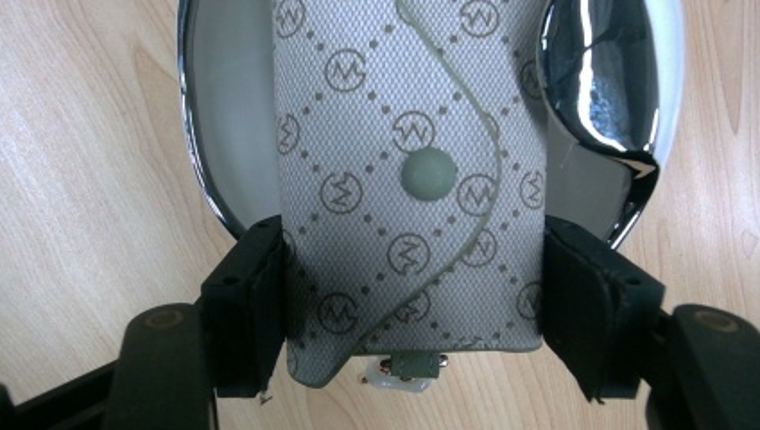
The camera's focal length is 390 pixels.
The round snap button: how wide, in m? Roughly is fine.
0.01
What's the z-distance of the round snap button from the camera, in m? Roughly is fine.
0.08
For this image, determine the depth of the small grey pouch. In m, please. Roughly is fine.
0.08
